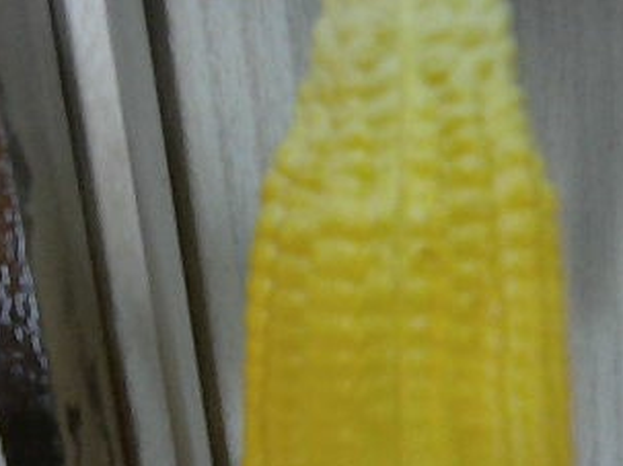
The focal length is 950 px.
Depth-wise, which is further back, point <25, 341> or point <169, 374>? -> point <169, 374>
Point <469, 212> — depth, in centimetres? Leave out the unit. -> 15.0
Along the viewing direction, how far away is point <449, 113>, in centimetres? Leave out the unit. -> 15.2
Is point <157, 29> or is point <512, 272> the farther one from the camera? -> point <157, 29>
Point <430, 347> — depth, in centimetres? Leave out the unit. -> 14.8
